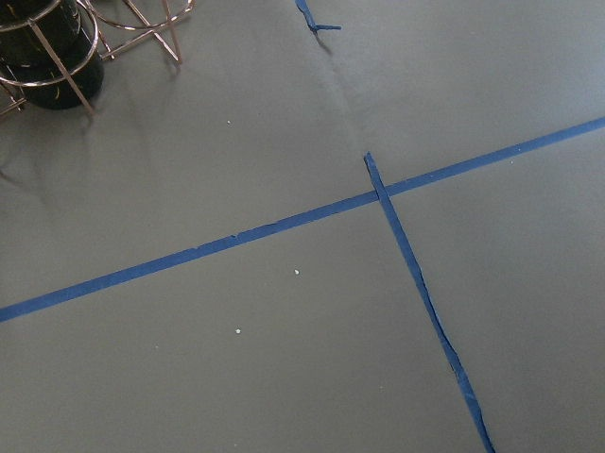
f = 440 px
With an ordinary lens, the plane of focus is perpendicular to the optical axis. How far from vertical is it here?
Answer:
72°
